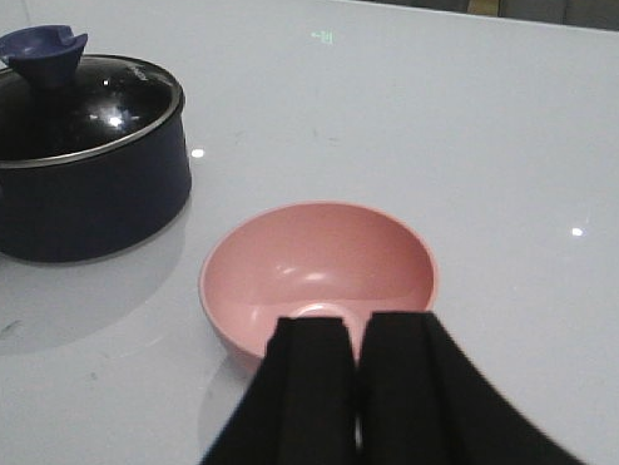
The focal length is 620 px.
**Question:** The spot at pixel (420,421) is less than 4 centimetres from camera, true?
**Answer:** No.

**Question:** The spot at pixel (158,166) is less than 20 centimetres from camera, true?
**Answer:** No.

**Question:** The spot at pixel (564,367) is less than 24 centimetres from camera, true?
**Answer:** No.

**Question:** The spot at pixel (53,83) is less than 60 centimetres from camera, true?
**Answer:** Yes.

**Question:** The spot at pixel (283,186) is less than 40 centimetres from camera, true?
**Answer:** No.

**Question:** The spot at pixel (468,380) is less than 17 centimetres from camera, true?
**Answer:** Yes.

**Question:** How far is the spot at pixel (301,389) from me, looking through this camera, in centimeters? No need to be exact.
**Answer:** 9 centimetres.

